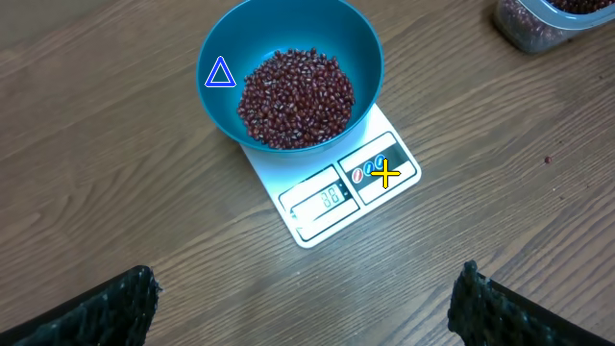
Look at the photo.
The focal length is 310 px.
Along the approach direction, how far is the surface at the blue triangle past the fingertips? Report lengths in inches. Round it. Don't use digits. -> ten inches
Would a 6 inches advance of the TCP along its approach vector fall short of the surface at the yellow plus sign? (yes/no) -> yes
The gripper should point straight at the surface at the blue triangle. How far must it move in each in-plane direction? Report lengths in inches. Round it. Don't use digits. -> left by three inches / up by one inch
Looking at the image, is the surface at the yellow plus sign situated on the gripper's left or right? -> right
